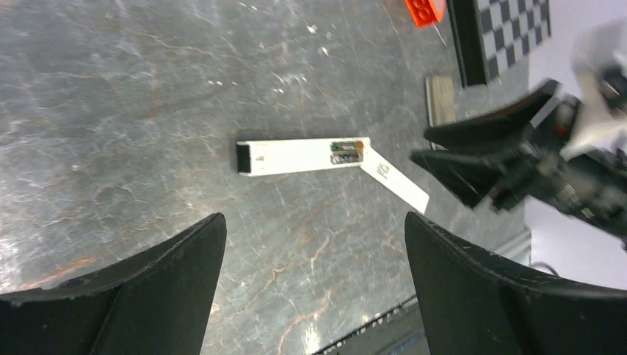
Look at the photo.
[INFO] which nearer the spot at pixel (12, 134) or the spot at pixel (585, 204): The spot at pixel (12, 134).
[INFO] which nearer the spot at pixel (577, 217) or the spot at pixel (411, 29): The spot at pixel (577, 217).
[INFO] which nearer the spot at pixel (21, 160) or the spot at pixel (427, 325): The spot at pixel (427, 325).
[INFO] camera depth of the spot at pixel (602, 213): 9.4 in.
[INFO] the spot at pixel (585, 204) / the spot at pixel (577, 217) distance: 0.6 in.
